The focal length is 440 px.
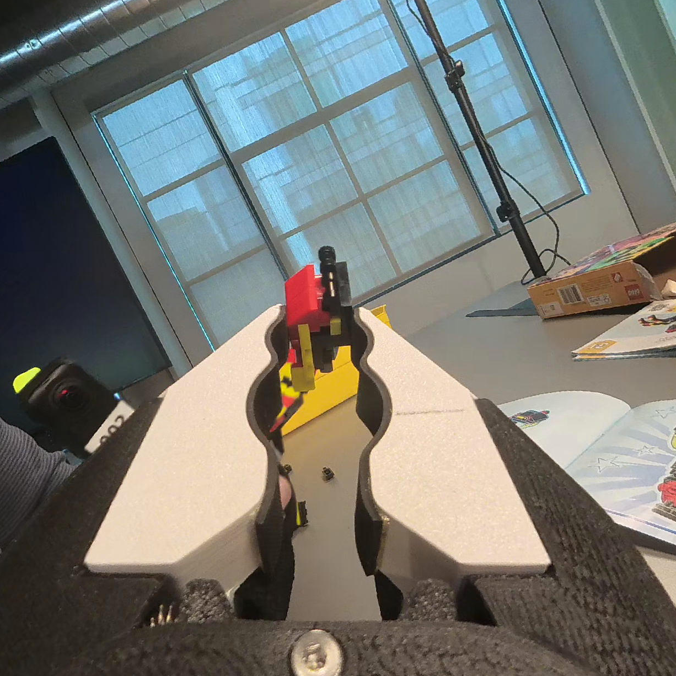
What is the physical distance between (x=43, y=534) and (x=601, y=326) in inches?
19.37

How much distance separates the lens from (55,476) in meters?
0.449

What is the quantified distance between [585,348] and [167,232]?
3250mm

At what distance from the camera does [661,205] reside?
3.096 meters

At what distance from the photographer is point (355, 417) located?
561mm

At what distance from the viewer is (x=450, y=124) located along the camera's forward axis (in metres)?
3.332

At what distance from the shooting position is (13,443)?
41.3cm

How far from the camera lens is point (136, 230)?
3133 millimetres

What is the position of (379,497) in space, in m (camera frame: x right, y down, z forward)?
(0.006, 0.027, 0.073)

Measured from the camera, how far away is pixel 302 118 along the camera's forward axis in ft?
10.664

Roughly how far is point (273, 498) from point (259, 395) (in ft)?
0.099

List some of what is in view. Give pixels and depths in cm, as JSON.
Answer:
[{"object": "open instruction booklet", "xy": [652, 480], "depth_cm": 19.5}, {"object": "cardboard box", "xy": [623, 274], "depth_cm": 44.4}]

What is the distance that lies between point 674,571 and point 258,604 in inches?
6.65

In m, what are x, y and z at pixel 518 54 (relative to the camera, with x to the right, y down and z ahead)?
(1.292, -2.047, 3.361)

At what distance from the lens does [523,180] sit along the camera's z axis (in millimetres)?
3386
